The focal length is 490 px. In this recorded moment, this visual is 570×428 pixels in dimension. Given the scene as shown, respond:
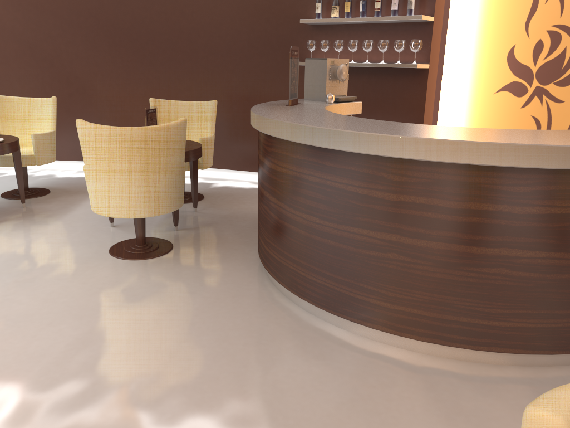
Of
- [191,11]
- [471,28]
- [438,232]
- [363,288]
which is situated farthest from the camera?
[191,11]

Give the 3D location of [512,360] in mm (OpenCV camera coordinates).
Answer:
(1116, 718, 2416)

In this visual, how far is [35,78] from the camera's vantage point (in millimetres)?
6253

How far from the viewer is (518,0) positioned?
4753 mm

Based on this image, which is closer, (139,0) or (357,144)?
(357,144)

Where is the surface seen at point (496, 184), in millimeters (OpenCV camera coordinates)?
(921, -127, 2152)

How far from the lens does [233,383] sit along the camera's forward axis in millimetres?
2249

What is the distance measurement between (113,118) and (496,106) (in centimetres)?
455

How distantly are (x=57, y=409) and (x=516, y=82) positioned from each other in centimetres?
480

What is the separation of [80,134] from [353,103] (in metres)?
2.10

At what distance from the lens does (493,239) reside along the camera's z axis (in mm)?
2221

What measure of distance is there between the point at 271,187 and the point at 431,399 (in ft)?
4.85

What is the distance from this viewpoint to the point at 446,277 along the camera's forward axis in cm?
233

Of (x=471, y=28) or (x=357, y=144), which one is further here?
(x=471, y=28)

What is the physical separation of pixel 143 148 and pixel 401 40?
278 centimetres

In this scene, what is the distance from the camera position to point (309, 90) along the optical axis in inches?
163

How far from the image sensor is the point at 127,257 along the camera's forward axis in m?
3.62

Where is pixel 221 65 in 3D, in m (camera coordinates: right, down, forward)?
(-0.75, -1.76, 5.85)

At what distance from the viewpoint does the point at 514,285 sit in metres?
2.27

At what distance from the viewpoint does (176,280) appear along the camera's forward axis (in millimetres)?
3295

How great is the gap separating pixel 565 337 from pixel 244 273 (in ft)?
6.37

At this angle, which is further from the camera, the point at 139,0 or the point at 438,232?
the point at 139,0

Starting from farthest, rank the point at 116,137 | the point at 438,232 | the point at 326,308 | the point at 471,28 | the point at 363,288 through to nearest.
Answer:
the point at 471,28 → the point at 116,137 → the point at 326,308 → the point at 363,288 → the point at 438,232
